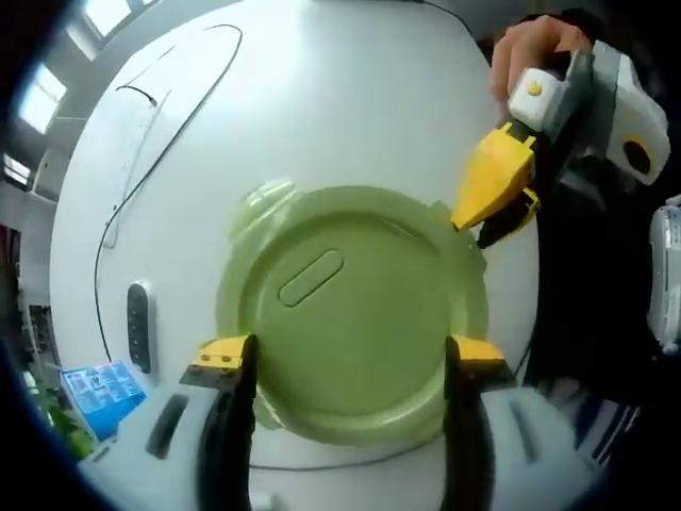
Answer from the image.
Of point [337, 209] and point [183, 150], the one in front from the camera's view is point [337, 209].
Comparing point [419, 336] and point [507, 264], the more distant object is point [507, 264].
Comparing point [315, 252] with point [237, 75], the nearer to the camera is point [315, 252].
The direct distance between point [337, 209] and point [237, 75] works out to 30.7 cm.
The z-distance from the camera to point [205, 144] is 21.7 cm.
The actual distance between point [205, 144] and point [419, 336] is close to 29.6 cm.
